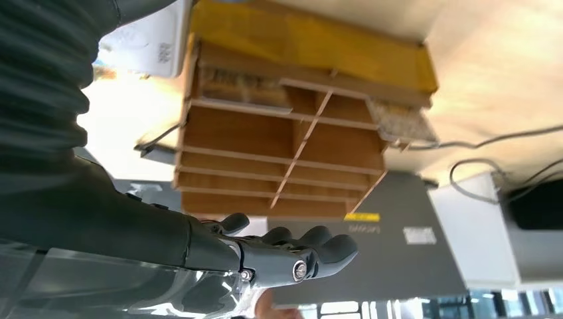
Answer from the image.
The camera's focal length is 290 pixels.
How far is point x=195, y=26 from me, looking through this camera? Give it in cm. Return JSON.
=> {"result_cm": 18.3}
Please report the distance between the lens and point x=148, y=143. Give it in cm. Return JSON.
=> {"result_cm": 43.3}
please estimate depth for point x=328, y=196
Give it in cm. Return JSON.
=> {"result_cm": 30.4}
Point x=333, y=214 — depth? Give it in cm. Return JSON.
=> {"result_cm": 32.8}
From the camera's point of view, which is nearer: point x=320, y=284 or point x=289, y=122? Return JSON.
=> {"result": "point x=289, y=122"}
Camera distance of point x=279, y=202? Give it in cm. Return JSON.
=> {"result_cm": 30.5}
